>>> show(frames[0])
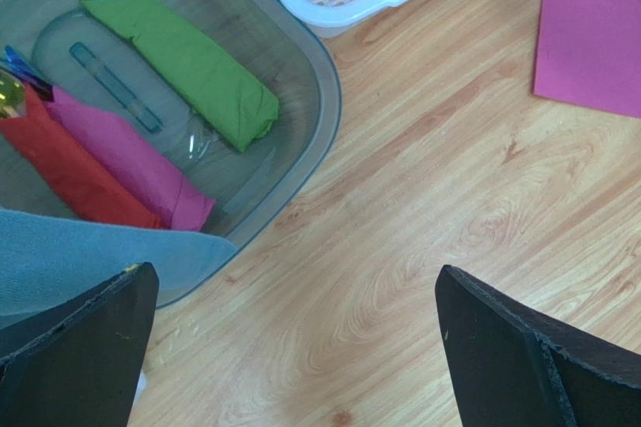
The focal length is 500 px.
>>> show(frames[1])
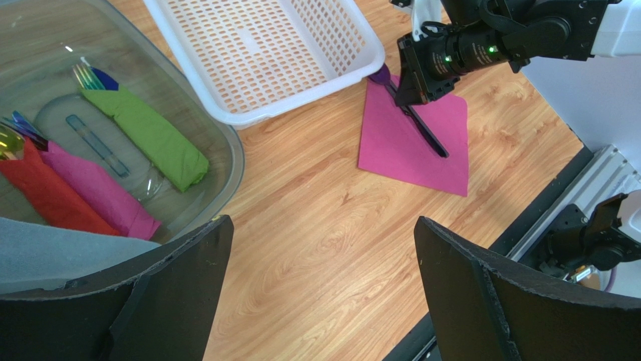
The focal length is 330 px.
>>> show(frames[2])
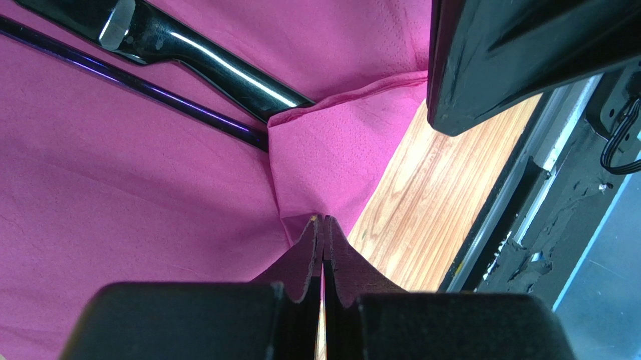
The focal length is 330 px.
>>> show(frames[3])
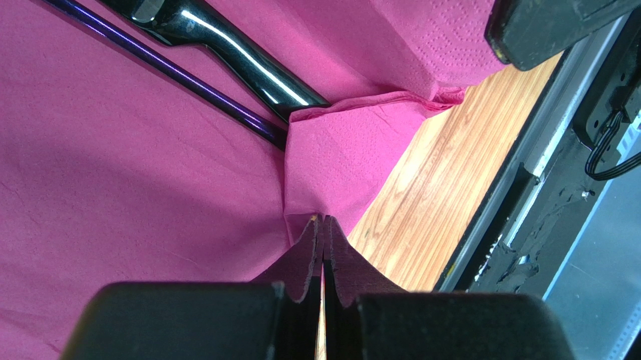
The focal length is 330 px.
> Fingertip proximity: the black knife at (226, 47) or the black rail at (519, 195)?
black knife
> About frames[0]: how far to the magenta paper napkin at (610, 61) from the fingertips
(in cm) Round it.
43
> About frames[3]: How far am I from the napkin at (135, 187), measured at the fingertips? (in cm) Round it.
8
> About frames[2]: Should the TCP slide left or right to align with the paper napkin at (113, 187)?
left
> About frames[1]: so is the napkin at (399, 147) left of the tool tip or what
no
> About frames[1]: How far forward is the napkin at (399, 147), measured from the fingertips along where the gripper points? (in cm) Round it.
32
